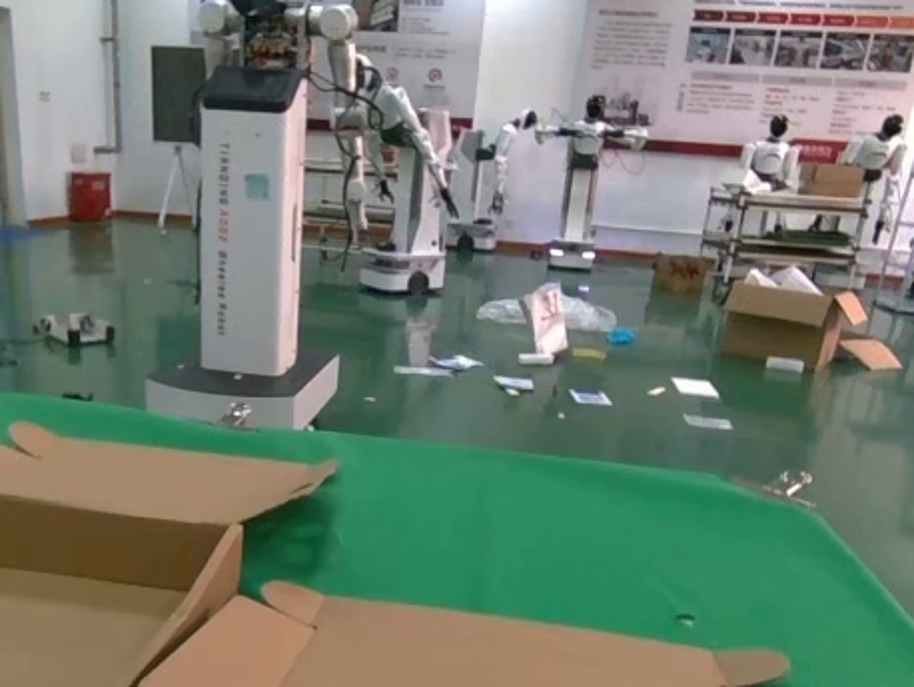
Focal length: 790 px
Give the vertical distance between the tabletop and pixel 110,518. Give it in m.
0.046
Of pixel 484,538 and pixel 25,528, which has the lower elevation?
pixel 484,538
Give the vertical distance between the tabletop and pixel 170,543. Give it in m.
0.034
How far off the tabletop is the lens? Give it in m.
0.286
